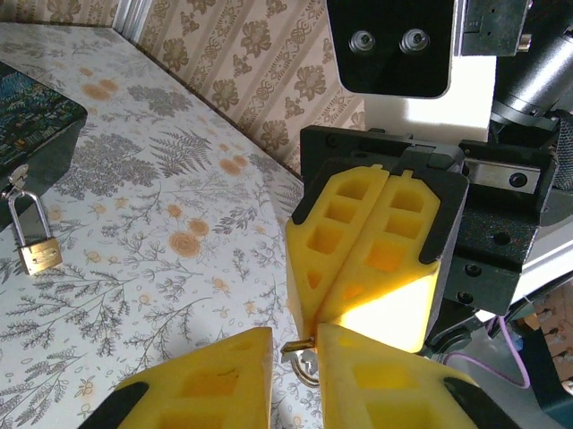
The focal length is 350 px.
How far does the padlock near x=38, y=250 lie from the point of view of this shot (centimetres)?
Approximately 30.6 cm.
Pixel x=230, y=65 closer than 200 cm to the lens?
Yes.
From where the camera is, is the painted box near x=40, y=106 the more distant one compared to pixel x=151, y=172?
No.
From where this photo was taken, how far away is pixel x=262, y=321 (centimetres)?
The depth is 42.5 cm.
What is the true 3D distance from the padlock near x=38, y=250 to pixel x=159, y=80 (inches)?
approx 19.0 in
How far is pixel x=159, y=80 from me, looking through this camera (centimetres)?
The depth is 68.5 cm.
